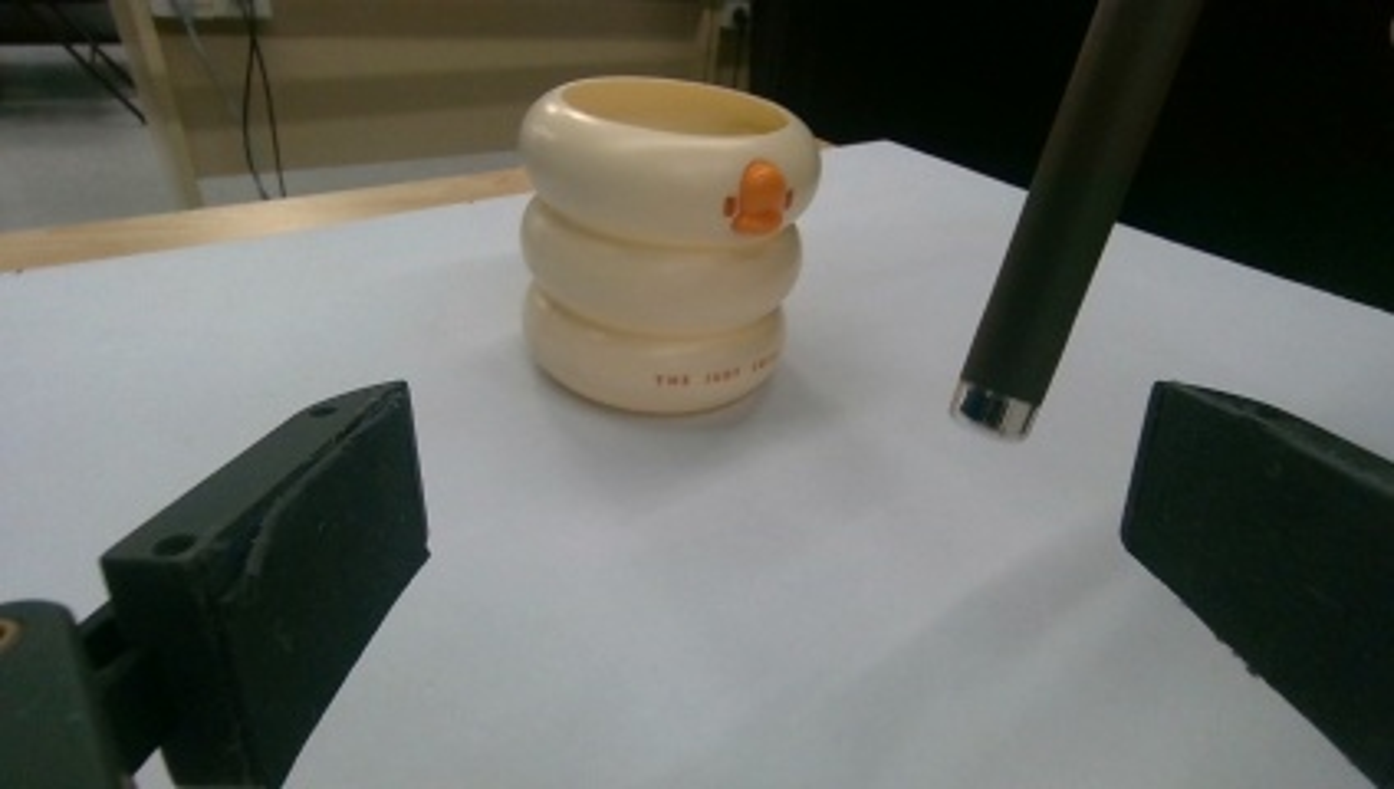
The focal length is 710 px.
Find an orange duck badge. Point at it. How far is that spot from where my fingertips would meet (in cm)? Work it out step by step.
Where the fingertips would meet: pixel (762, 435), depth ≈ 11.2 cm
Orange duck badge: pixel (761, 198), depth ≈ 21.0 cm
Ahead = object depth − fingertip depth = 21.0 − 11.2 = 9.8 cm
Right of the fingertips ≈ 0.9 cm
Down from the fingertips ≈ -6.4 cm
Total distance = √(ahead² + right² + down²) = √(9.8² + 0.9² + (-6.4)²) = 11.7 cm
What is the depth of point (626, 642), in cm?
17.9
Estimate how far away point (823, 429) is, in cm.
26.4
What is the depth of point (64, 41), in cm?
241.6
